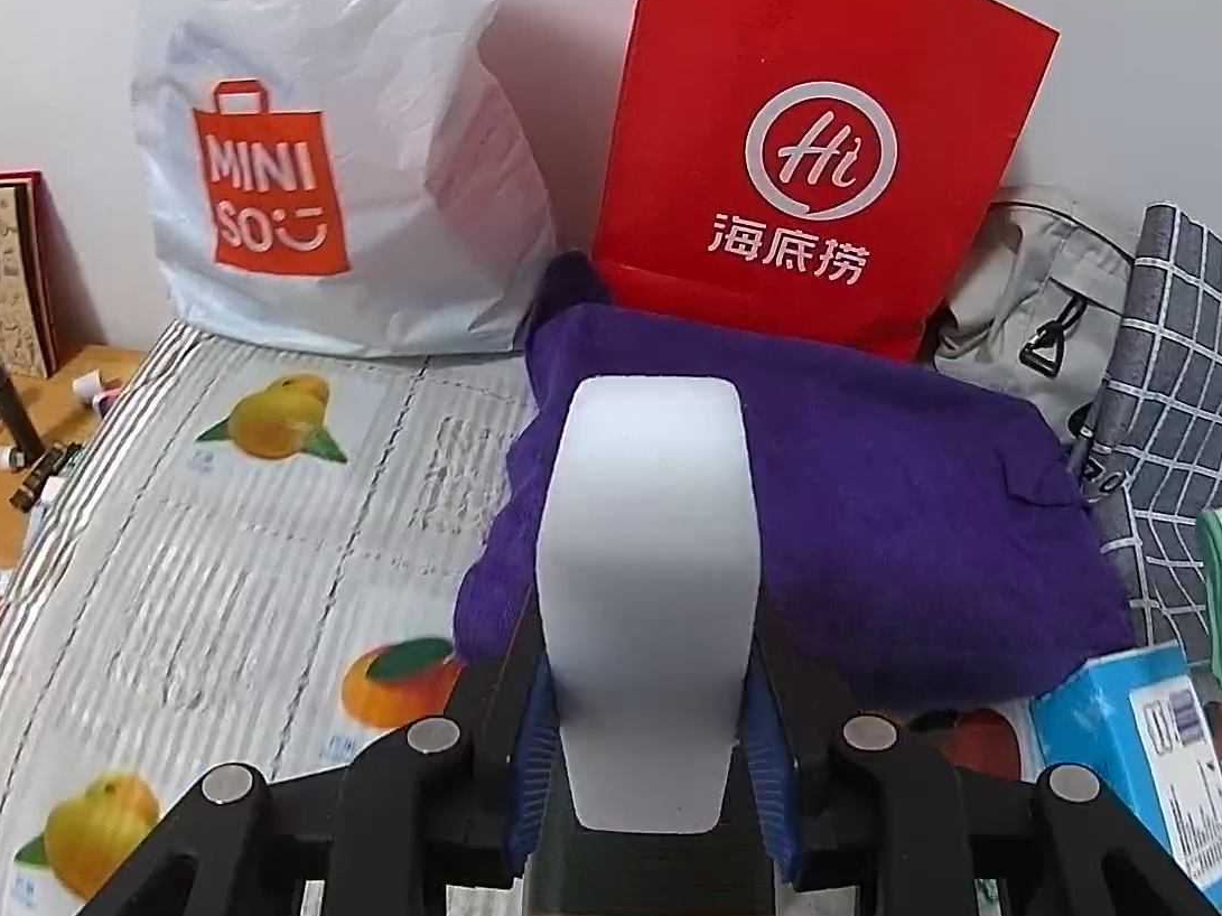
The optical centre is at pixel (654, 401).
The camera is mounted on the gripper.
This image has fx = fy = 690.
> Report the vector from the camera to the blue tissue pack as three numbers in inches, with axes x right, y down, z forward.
(9.0, 5.4, 9.8)
